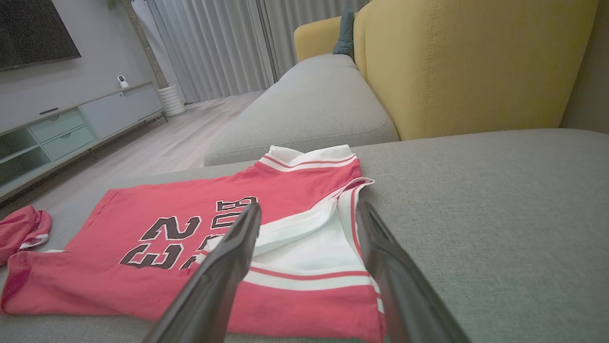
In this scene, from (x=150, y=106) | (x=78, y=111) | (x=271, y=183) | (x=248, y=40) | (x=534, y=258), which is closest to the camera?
(x=534, y=258)

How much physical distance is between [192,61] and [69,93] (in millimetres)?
1864

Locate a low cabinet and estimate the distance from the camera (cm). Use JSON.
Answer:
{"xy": [71, 128], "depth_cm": 187.9}

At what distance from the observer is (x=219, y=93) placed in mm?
3800

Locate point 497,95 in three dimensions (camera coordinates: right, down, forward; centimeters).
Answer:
(37.4, -18.5, 44.1)

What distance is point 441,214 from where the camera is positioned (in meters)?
0.23

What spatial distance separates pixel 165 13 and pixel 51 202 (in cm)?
317.2

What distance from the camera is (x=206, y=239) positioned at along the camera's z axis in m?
0.27

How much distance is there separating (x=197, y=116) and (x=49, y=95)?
1.32 meters

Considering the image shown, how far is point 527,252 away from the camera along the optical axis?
18.3cm

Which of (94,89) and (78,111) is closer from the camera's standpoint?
(78,111)

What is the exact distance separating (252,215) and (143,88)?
3334 mm

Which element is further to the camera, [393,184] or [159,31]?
[159,31]

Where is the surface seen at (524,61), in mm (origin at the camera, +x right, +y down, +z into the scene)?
(399, -234, 403)

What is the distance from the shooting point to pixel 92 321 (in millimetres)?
214

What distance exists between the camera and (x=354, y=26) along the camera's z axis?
6.309 ft

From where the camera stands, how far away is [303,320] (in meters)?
0.17

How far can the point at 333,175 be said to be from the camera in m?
0.32
